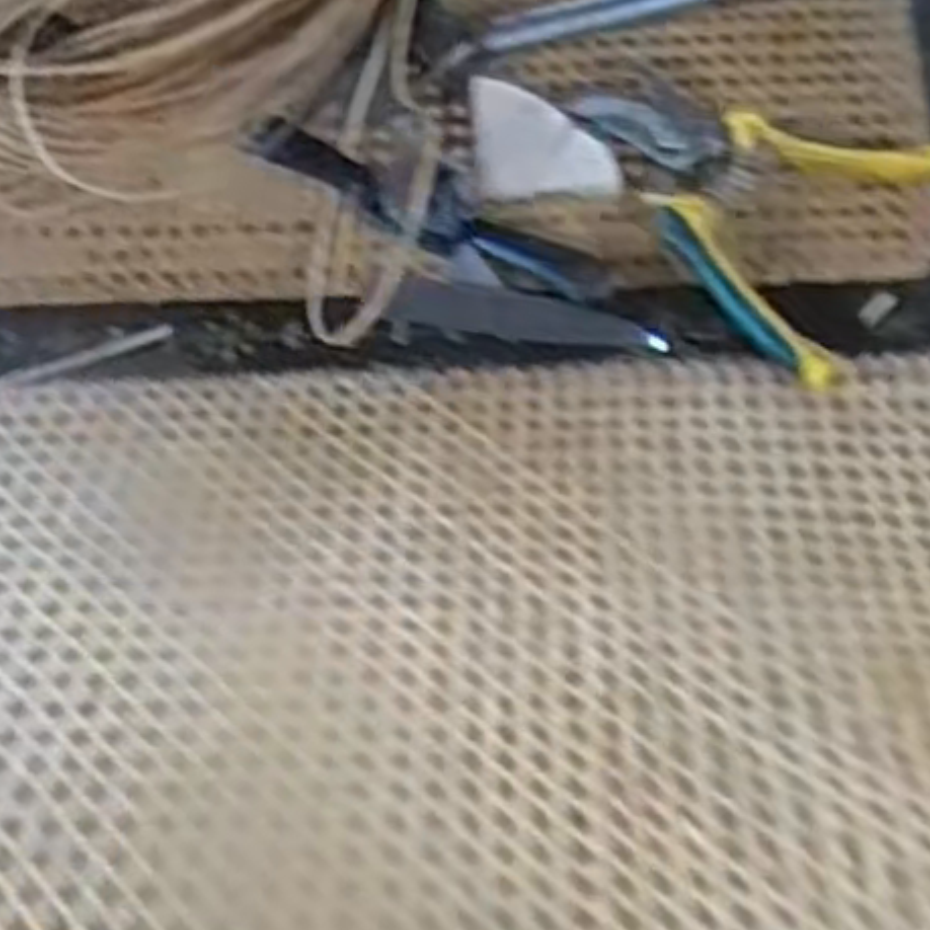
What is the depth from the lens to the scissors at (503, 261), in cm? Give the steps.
Edges: (270, 124), (627, 354)
True size across the view ≈ 20.4 cm
Size in the image = √((627 - 270)² + (354 - 124)²) = 425 px
Focal length ≈ 1330 px
Distance from the camera = focal length · true size / size in the image = 1330 · 20.4 / 425 = 63.8 cm
